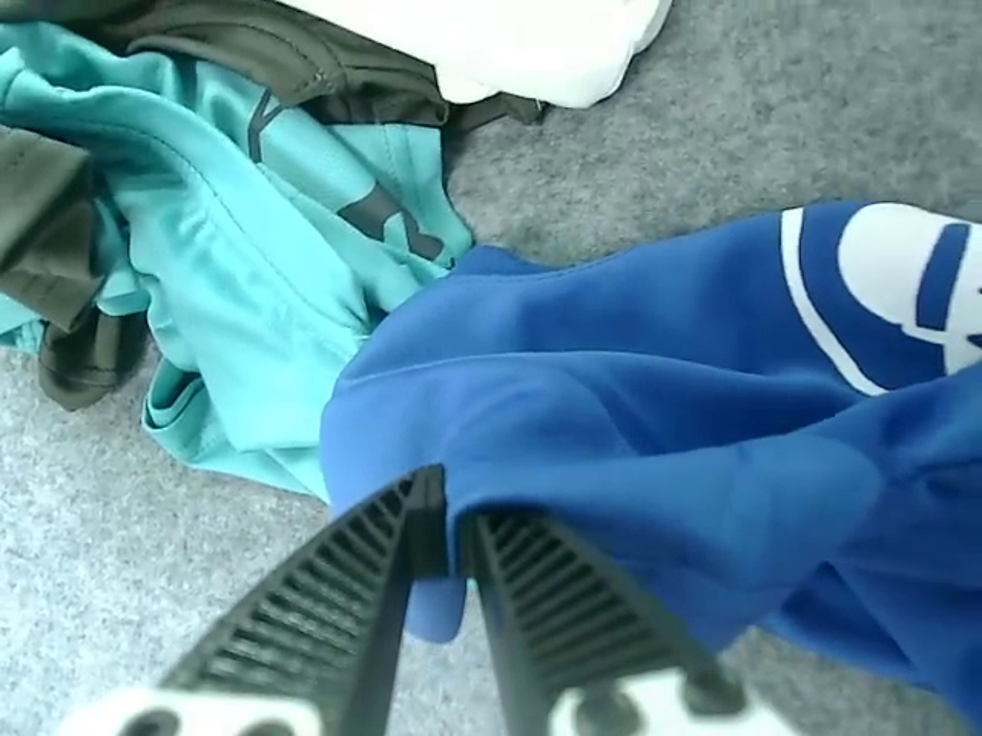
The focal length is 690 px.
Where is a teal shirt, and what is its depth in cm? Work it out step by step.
Location: (267, 230)
Endpoints: (148, 431), (250, 83)
Span in the image = √((250 − 148)² + (431 − 83)²) = 363 px
True span ≈ 12.0 cm
Depth = focal length × true span / span in the image = 690 × 12.0 / 363 = 22.8 cm
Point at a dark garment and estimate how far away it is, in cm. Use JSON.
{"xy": [89, 348], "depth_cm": 25.8}
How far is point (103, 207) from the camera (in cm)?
22.1
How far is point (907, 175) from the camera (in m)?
0.217
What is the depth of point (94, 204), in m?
0.210
